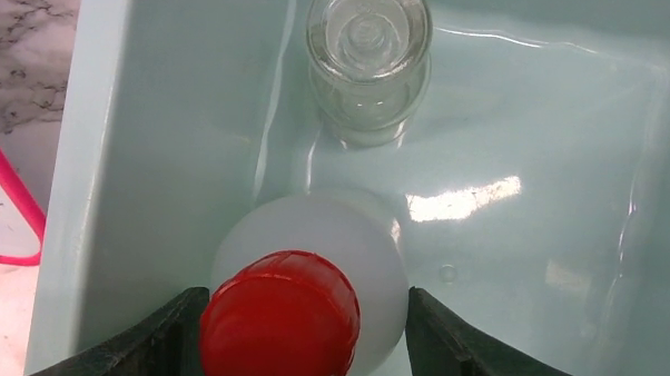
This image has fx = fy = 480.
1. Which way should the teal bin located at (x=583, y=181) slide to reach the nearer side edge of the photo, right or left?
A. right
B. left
A
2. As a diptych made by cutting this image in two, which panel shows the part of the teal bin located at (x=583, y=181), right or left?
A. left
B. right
B
